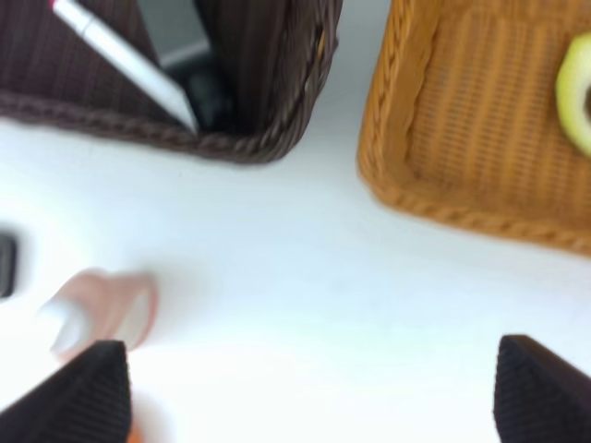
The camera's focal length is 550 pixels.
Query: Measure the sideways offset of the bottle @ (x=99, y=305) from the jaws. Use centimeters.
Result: Left: 10.6 cm.
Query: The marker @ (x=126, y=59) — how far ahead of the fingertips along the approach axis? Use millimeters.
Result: 298 mm.
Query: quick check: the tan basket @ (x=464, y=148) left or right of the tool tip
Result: Right.
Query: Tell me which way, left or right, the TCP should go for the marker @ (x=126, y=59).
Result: Left.
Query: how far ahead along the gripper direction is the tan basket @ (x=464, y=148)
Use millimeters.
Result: 268 mm.
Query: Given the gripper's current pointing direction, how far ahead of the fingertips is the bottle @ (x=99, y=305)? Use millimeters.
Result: 158 mm.
